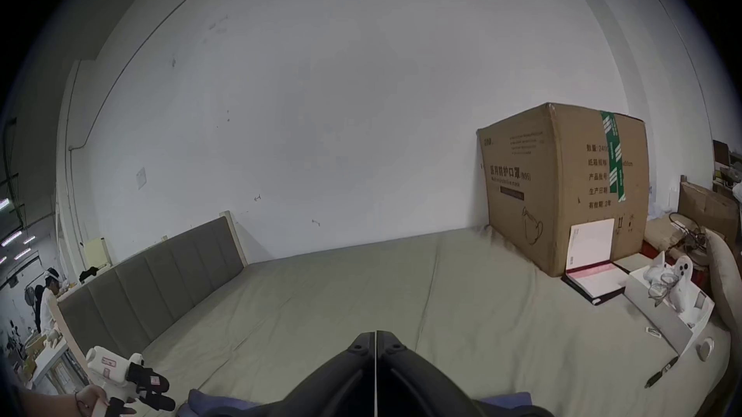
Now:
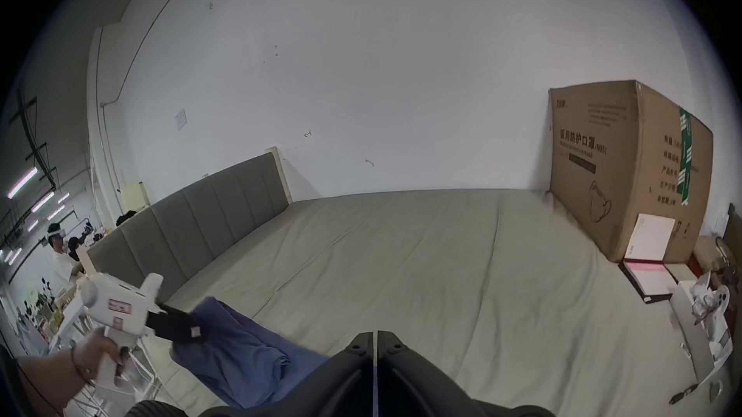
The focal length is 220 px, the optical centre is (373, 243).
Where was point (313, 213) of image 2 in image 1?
[266, 275]
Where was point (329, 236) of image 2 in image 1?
[280, 296]
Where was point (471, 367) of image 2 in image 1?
hidden
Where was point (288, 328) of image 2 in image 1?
[245, 384]
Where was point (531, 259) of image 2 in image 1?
[467, 293]
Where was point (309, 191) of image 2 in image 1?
[262, 253]
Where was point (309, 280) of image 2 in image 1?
[262, 339]
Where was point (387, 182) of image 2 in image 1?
[334, 239]
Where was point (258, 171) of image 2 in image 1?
[213, 235]
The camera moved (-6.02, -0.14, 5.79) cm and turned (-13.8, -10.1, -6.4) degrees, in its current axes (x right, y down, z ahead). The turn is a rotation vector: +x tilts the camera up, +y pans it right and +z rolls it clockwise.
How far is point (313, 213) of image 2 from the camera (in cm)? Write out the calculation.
Match in image 1: (266, 275)
Lens distortion: too large to triangulate
Depth ~ 105.9 cm
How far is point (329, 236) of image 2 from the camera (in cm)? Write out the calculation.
Match in image 1: (280, 296)
Lens distortion: small
Corrected for the turn = (280, 296) rotated by (13.8, 10.1, 6.4) degrees = (323, 233)
Shift in x = 323 - 329 = -6 px, too small to triangulate
Depth ~ 79.5 cm
